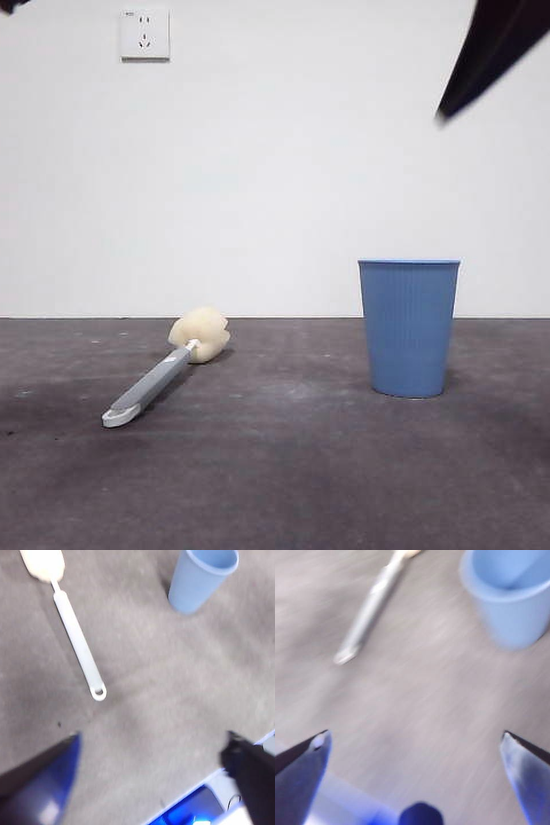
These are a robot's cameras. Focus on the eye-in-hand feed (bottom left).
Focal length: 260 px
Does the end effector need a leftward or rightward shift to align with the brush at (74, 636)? Left.
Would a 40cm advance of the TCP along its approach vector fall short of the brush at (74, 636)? No.
